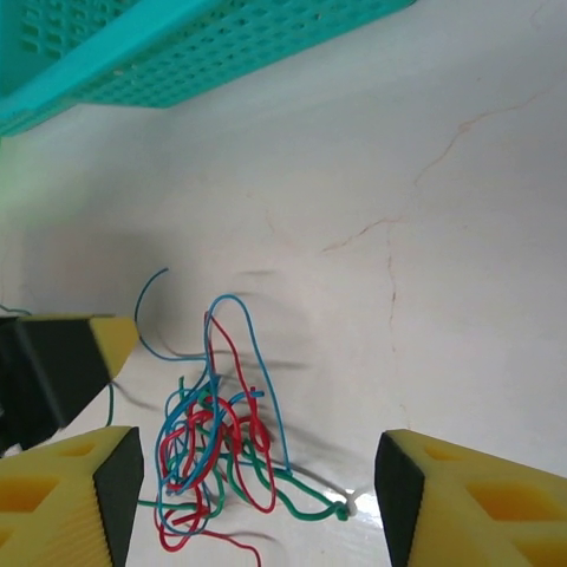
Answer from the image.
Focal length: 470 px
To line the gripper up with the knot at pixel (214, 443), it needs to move 2 centimeters left.
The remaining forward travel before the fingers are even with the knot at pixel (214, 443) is 11 centimeters.
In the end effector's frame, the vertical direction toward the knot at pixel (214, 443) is down.
